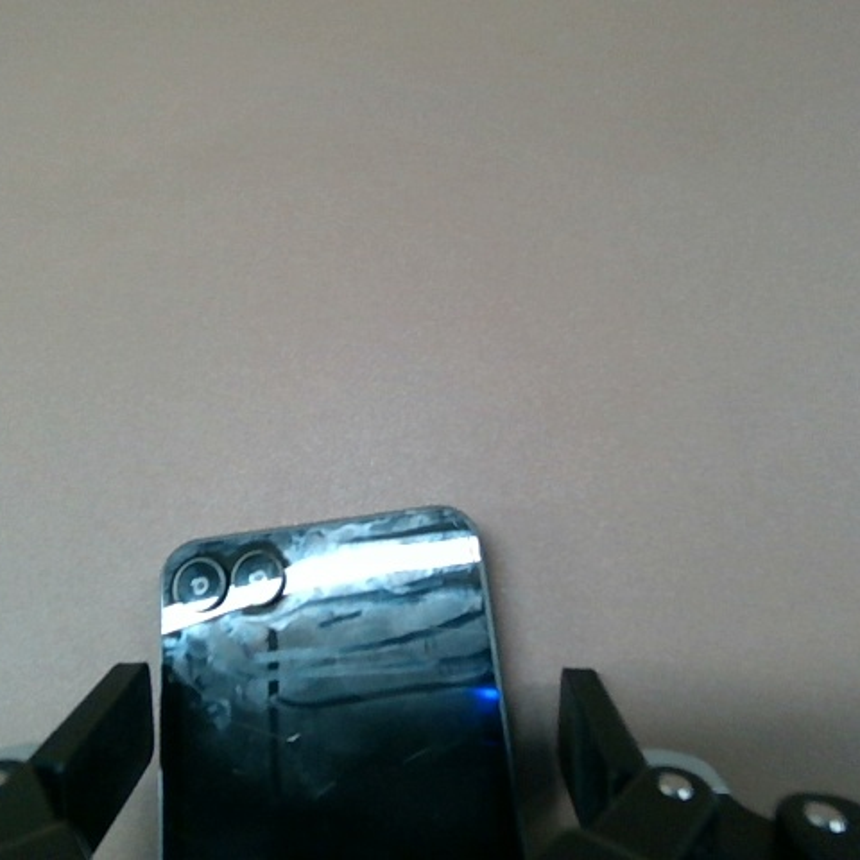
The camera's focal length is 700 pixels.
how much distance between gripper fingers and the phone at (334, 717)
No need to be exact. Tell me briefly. I estimate 0.02 metres.
